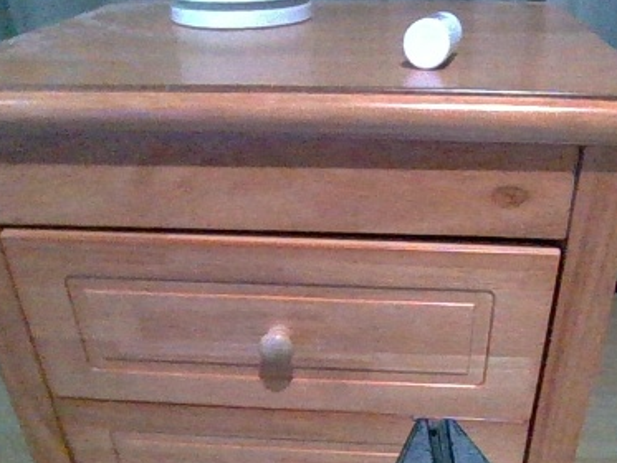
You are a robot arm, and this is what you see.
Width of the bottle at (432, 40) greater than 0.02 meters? yes
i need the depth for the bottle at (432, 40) 407 millimeters
